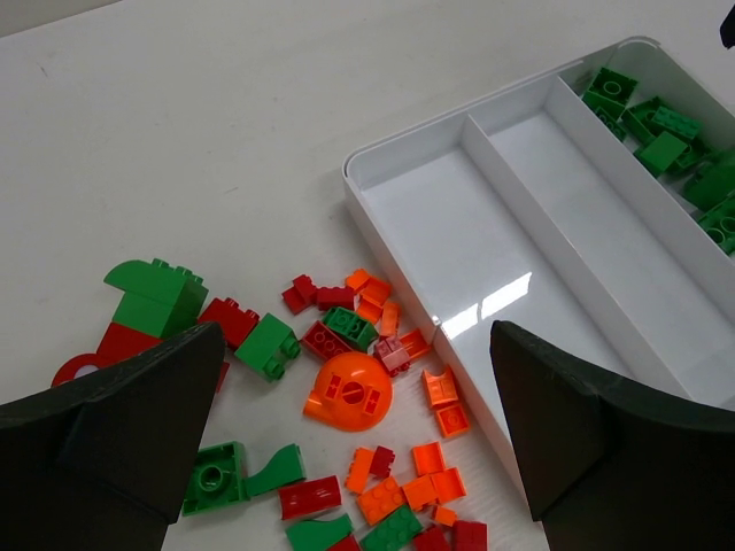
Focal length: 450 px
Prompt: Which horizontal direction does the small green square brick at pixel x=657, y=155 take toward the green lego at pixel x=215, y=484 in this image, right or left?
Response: Left.

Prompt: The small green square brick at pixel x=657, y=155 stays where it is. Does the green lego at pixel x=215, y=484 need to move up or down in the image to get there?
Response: Up.

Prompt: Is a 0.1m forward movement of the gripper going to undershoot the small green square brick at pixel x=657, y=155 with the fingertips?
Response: Yes.

